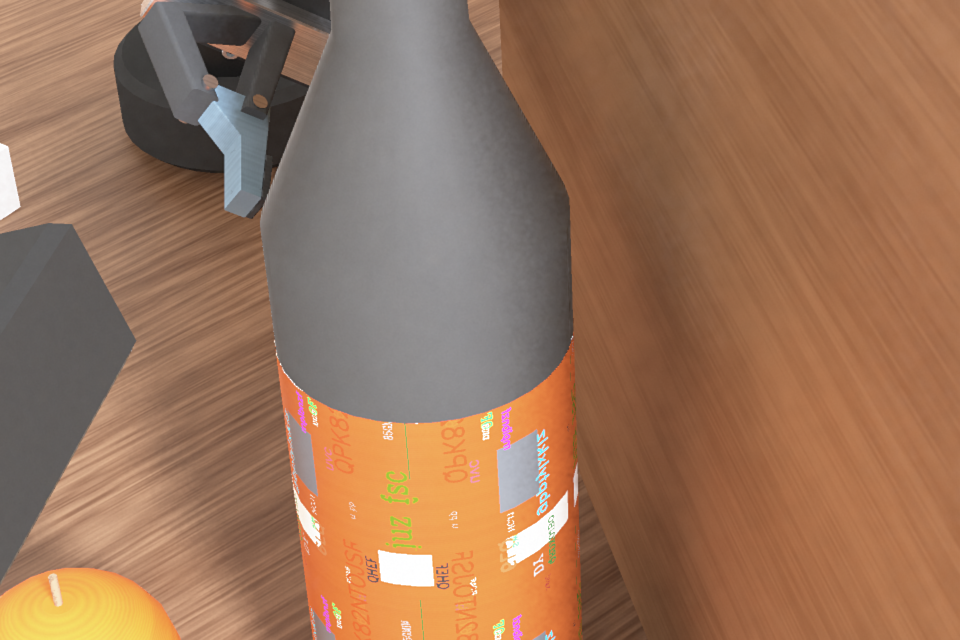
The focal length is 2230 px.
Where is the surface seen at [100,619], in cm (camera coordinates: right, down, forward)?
(-10.6, 8.3, 62.1)

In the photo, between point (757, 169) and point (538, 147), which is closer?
point (757, 169)

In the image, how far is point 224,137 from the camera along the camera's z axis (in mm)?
610

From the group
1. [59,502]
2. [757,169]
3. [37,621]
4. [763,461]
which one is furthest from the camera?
[59,502]

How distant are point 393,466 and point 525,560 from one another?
0.167 ft

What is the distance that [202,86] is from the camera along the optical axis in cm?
60.4

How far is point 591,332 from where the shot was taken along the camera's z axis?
68.8 centimetres

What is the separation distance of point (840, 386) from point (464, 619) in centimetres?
16.1

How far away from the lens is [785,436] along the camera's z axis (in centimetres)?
49.6

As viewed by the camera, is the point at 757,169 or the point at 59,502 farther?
the point at 59,502

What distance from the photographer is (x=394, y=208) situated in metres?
0.51

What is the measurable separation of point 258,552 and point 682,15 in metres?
0.28

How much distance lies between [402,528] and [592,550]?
170 mm

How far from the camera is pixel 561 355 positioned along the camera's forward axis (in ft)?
1.81

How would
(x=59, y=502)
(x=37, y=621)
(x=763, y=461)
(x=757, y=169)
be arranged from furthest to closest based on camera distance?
(x=59, y=502), (x=37, y=621), (x=763, y=461), (x=757, y=169)

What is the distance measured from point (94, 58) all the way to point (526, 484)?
0.49m

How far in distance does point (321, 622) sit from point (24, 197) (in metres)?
0.35

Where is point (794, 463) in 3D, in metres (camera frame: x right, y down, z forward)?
(0.069, 0.032, 0.492)

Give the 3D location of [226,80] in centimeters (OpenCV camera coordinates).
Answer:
(-10.2, -9.6, 89.8)

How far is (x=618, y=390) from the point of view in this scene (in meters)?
0.66

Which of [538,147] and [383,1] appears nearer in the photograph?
[383,1]

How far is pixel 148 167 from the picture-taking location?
91.3 centimetres

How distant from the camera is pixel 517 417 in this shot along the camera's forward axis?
1.790ft
